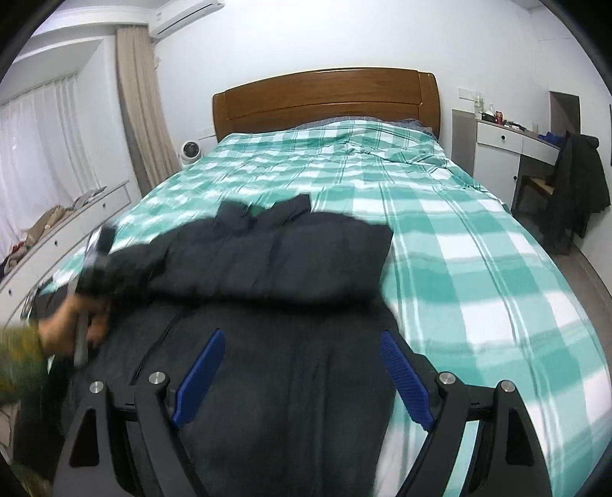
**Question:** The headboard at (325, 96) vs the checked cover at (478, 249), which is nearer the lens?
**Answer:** The checked cover is nearer.

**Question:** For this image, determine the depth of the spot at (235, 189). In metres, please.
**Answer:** Its depth is about 0.789 m.

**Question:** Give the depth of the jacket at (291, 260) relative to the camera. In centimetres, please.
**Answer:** 32.2 cm or so.

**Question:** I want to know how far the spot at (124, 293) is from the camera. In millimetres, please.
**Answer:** Roughly 295 mm.

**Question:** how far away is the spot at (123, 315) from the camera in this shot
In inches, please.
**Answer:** Roughly 11.1 in.

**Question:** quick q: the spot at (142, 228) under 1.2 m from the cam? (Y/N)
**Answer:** Y

